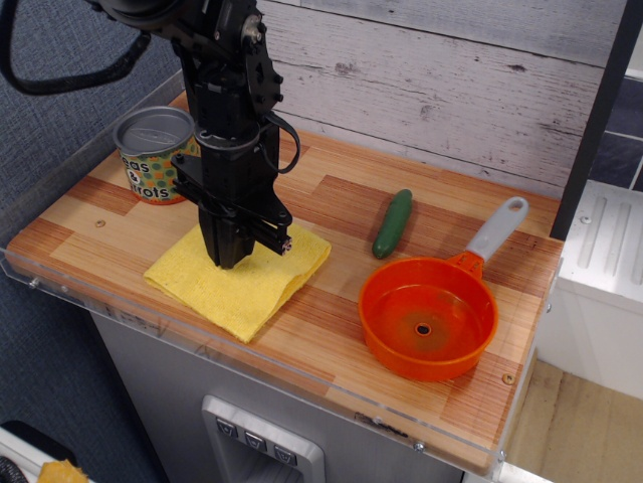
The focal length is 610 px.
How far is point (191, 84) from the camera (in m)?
0.35
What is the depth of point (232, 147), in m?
0.36
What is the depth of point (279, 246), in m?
0.39
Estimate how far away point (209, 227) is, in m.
0.42
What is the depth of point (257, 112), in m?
0.35
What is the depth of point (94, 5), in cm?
27.2
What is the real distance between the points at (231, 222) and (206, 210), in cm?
2.3
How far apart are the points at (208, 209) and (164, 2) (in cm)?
18.3
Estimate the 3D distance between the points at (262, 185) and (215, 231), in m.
0.05
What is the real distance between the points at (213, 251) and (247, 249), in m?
0.02
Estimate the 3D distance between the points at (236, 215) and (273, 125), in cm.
6.4
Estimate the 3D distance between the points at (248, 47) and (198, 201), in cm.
12.9
